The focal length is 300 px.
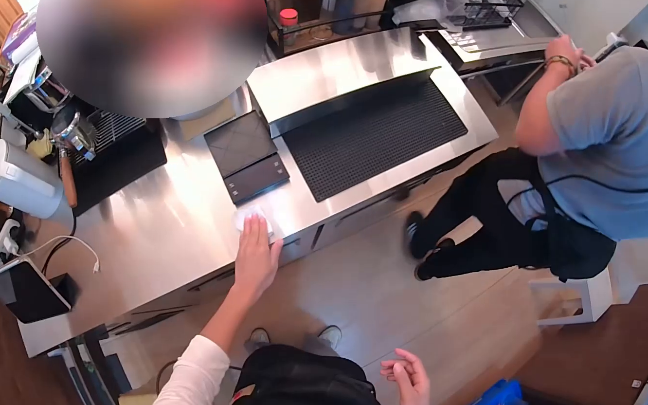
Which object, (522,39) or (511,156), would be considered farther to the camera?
(522,39)

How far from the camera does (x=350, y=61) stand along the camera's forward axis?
1.10 meters

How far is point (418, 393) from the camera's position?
1.227ft

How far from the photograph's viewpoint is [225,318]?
1.476 ft

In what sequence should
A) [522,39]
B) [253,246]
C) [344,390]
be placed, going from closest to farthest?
[344,390], [253,246], [522,39]

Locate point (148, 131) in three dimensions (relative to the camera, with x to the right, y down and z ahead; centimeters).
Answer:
(-40.7, -17.0, 60.0)

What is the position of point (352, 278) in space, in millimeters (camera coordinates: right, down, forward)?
(124, 325, 1247)

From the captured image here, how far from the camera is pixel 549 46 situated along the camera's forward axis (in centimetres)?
49.6

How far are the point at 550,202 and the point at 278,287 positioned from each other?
3.569 ft

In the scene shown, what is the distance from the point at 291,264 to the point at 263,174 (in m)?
0.74

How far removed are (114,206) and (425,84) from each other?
106.6 cm

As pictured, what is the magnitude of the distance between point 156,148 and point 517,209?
2.791 feet

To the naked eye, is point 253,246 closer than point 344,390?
No

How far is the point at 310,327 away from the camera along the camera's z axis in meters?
1.23

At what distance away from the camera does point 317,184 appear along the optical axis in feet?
2.09

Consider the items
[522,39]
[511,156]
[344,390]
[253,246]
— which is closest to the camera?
[344,390]

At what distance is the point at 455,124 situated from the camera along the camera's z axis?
0.71 meters

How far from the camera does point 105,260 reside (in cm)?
87.0

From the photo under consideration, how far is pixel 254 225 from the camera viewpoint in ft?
1.93

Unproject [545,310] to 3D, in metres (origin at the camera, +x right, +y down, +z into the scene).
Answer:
(1.304, 0.611, 1.314)

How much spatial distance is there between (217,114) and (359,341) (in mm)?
1099

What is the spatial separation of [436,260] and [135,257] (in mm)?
1267
